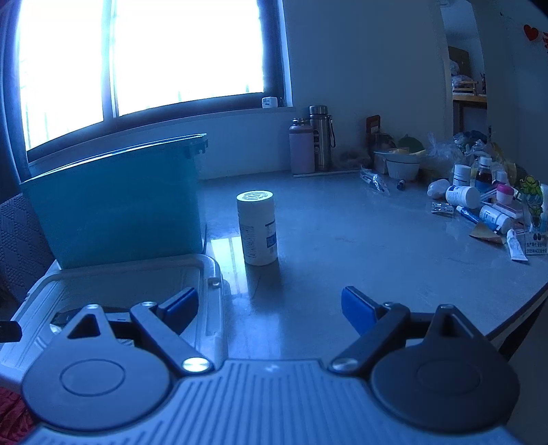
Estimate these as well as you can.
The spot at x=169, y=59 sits 33 inches from the camera.
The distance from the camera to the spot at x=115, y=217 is 12 inches.
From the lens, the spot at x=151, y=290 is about 11 inches away.
